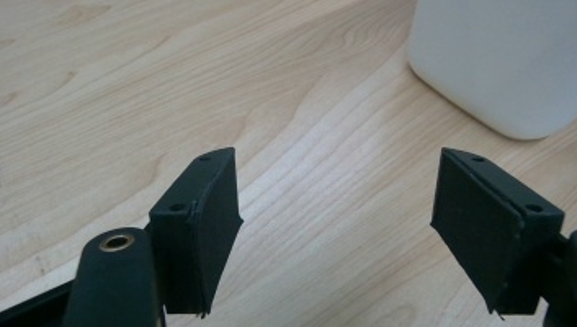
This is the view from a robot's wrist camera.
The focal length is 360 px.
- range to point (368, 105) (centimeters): 21.0
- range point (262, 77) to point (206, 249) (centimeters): 16.3
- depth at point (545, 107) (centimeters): 16.7
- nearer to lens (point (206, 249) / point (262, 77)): point (206, 249)
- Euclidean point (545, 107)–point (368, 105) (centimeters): 9.0
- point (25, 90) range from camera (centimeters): 22.1
